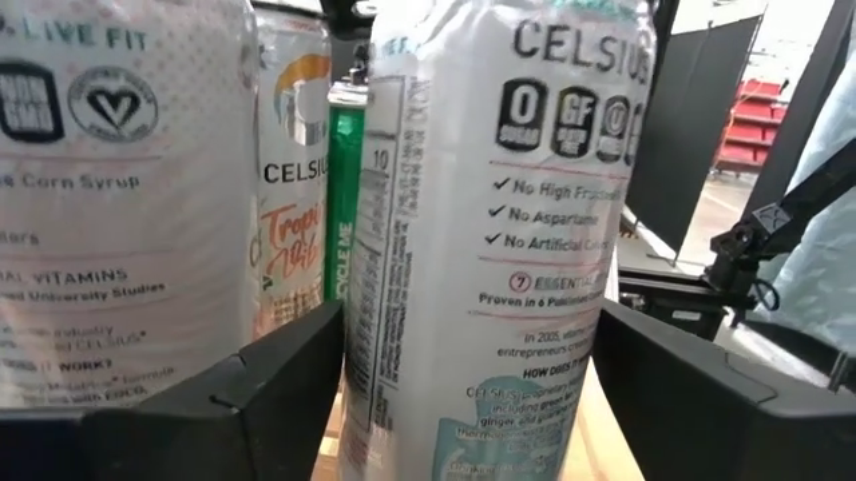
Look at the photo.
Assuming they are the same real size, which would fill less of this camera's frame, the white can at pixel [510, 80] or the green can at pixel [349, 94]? the green can
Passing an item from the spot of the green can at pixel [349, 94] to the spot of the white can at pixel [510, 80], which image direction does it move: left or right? right
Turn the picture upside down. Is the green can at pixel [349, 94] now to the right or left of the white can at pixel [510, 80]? right
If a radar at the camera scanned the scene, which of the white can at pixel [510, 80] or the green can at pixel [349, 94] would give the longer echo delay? the green can
